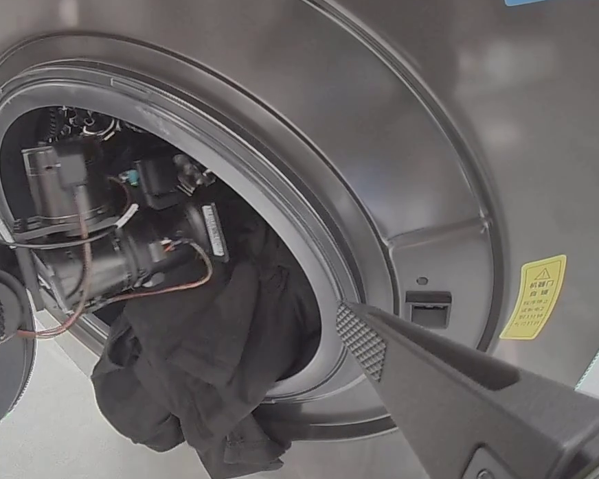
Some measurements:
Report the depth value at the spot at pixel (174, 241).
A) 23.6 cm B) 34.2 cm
A)
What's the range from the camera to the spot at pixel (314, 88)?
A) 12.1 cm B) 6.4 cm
A)
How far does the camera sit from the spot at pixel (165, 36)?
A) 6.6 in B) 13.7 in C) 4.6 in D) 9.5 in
C)
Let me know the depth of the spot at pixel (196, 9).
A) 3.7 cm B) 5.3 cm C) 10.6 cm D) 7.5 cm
C)
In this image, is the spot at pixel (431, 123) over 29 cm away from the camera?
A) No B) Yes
A)
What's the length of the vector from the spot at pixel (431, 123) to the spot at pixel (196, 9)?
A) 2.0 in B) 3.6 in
B)
